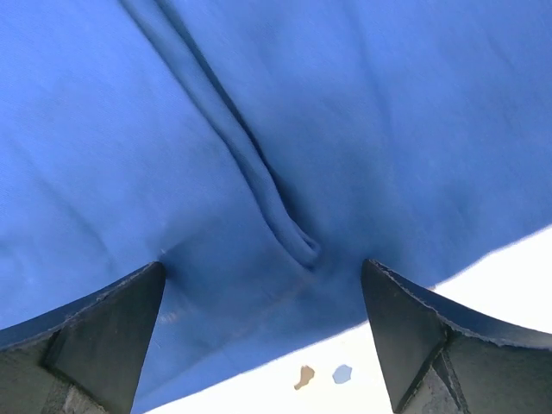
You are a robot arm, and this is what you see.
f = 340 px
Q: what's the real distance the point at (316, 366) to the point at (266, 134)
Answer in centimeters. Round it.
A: The distance is about 13 cm.
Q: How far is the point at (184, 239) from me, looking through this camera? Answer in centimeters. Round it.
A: I'd estimate 15 cm.
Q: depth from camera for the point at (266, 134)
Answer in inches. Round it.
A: 6 in.
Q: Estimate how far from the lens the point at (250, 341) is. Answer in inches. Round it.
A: 7 in from the camera.
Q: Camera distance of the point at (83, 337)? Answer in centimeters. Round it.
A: Depth: 8 cm.
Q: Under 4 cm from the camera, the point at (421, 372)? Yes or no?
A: No.
